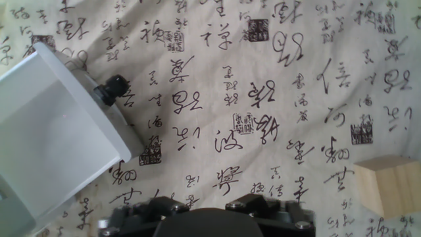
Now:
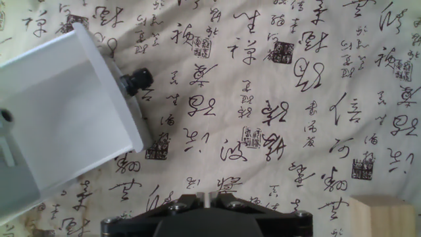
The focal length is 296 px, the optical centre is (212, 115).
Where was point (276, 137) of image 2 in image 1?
[268, 118]
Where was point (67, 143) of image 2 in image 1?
[58, 166]
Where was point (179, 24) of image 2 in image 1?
[146, 22]
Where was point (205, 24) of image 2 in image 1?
[173, 17]
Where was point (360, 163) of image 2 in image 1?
[359, 128]
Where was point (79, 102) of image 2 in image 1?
[62, 122]
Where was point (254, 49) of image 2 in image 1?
[228, 33]
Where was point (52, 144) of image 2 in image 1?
[43, 169]
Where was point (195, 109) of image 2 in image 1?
[181, 106]
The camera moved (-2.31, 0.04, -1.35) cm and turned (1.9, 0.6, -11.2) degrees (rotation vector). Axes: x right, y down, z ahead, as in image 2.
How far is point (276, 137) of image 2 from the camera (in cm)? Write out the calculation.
Same point in image 1: (268, 118)
Lens distortion: small
Corrected for the turn = (268, 118) rotated by (-1.9, -0.6, 11.2) degrees = (262, 138)
Shift in x = 262 - 276 = -14 px
Pixels from centre = 262 - 212 = 50 px
Depth = (focal length * move right - pixels from centre * move ahead) / shift = (296 * (-2.31) - 50 * (-1.35)) / (-14) = (-683.76 - (-67.5)) / (-14) = -616.26 / (-14) = 44.0 cm
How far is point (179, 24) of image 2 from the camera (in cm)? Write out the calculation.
Same point in image 1: (146, 22)
Lens distortion: small
Corrected for the turn = (146, 22) rotated by (-1.9, -0.6, 11.2) degrees = (162, 21)
Shift in x = 162 - 179 = -17 px
Pixels from centre = 162 - 212 = -50 px
Depth = (focal length * move right - pixels from centre * move ahead) / shift = (296 * (-2.31) - (-50) * (-1.35)) / (-17) = (-683.76 - 67.5) / (-17) = -751.26 / (-17) = 44.2 cm
